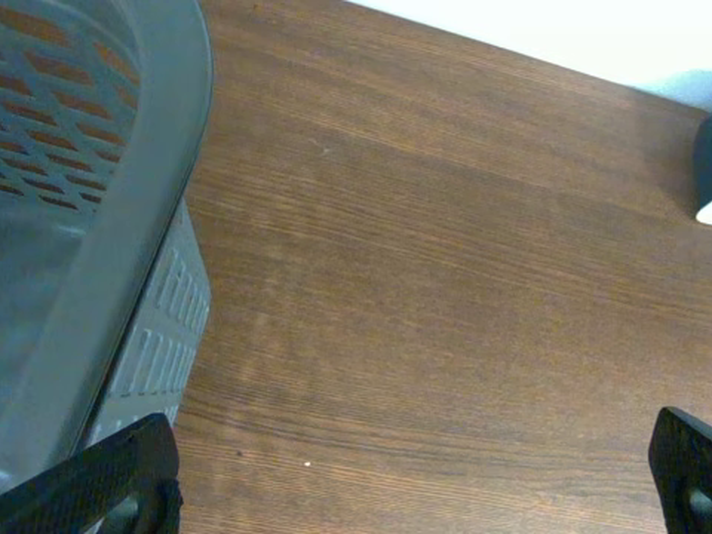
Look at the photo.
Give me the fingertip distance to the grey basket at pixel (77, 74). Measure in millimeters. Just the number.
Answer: 229
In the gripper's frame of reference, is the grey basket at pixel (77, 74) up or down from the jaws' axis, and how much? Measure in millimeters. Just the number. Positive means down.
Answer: -56
